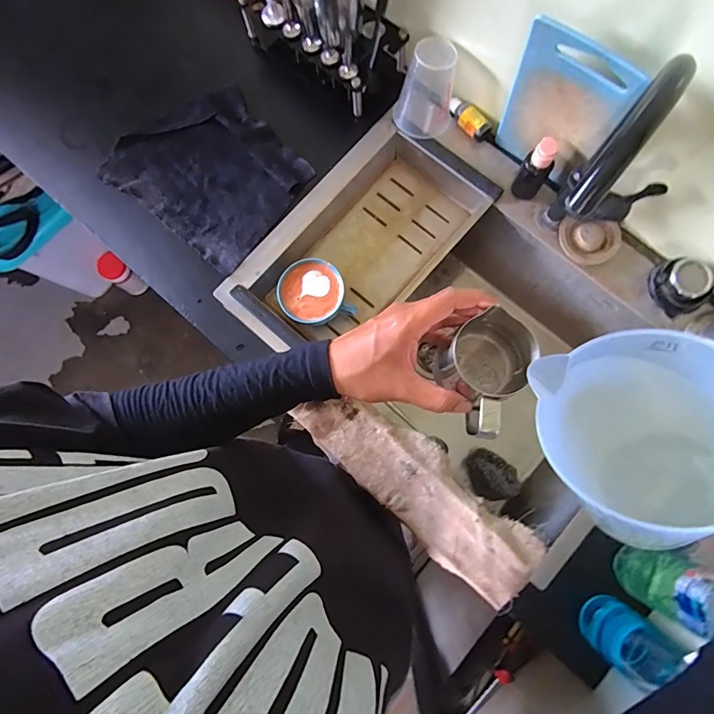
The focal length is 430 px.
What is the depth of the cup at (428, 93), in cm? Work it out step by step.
Edges: (448, 40), (413, 138)
True span ≈ 15.0 cm
Apparent span = √((448 - 413)² + (138 - 40)²) = 104 px
Depth = focal length · true span / apparent span = 430 · 15.0 / 104 = 62.0 cm
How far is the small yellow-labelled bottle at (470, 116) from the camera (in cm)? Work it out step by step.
Edges: (450, 99), (487, 135)
True span ≈ 7.7 cm
Apparent span = √((487 - 450)² + (135 - 99)²) = 52 px
Depth = focal length · true span / apparent span = 430 · 7.7 / 52 = 63.7 cm
